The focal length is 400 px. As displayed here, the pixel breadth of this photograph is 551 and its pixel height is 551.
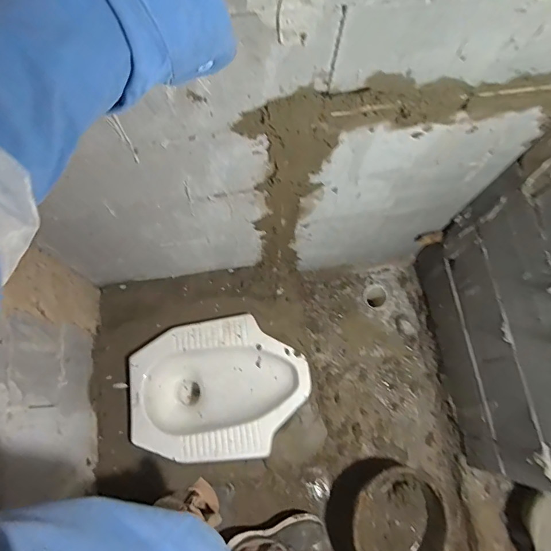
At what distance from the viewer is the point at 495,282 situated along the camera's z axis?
98.7cm

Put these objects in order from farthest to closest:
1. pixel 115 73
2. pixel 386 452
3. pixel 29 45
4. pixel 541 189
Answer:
pixel 386 452
pixel 541 189
pixel 115 73
pixel 29 45

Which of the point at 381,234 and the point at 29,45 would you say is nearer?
the point at 29,45

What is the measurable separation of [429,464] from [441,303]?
0.515 meters

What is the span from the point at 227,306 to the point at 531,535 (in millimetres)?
1049

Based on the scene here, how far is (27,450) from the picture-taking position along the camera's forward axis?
761 mm

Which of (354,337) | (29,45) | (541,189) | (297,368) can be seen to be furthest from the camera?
(354,337)

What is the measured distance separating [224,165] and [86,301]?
0.626m

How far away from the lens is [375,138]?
71.6cm

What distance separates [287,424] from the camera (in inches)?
43.39

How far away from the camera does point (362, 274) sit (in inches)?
58.72

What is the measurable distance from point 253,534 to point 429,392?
28.44 inches

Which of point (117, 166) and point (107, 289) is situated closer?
point (117, 166)

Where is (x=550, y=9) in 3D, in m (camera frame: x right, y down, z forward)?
(0.344, -0.333, 0.506)

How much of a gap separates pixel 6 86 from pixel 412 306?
1.426 metres

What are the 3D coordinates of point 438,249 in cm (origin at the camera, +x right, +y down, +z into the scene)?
(52.0, -8.1, 128.8)

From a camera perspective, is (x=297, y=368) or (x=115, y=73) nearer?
(x=115, y=73)

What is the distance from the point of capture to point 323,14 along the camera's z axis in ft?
1.511

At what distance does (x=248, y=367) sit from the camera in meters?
1.180

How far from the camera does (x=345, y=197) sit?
91.8cm

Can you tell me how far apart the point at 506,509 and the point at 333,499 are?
1.687 ft

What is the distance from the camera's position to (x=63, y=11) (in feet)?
0.755

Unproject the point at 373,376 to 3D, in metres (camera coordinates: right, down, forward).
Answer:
(0.340, 0.348, 1.397)
